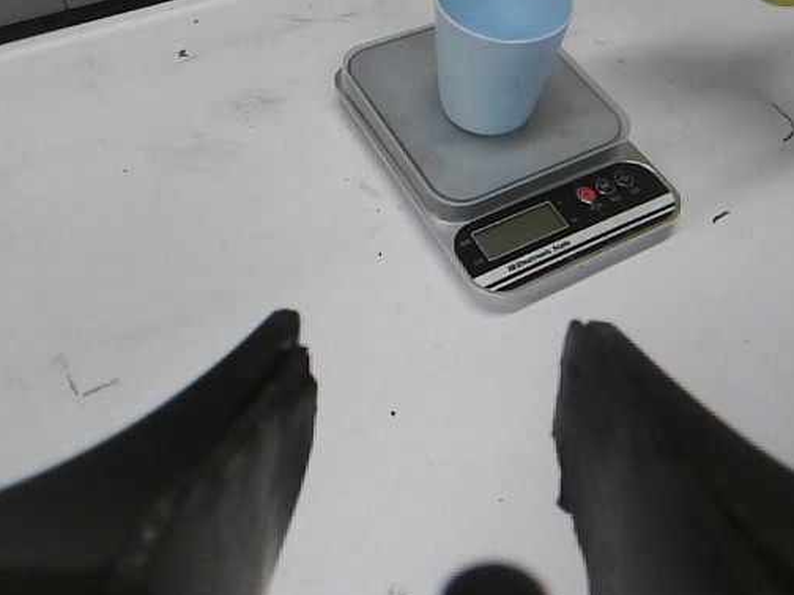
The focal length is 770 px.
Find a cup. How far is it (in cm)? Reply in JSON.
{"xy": [504, 7], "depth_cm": 45.1}
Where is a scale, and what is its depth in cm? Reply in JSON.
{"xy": [542, 203], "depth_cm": 44.9}
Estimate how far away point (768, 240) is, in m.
0.474
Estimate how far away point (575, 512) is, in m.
0.112
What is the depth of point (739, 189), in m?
0.499
